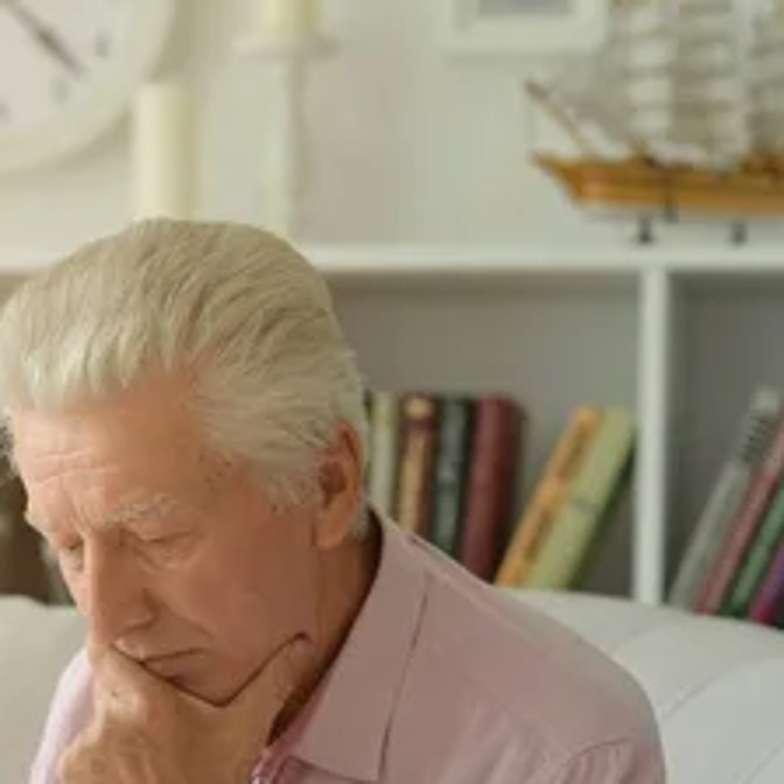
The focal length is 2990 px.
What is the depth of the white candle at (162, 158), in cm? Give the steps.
Edge pixels: (162, 81), (162, 216)
True size ≈ 13.1 cm
Apparent size = 216 - 81 = 135 px
Distance from the camera = focal length · true size / apparent size = 2990 · 13.1 / 135 = 290.1 cm
